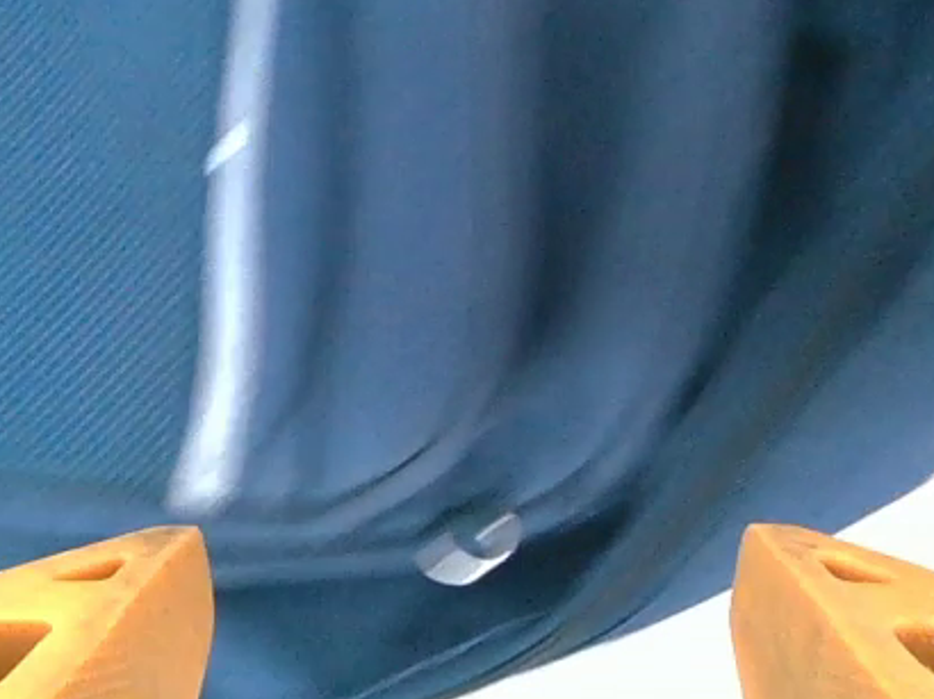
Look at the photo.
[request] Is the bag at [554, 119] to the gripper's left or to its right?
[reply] right
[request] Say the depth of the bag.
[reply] approximately 13.6 cm
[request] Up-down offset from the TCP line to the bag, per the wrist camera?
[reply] up: 2.8 cm
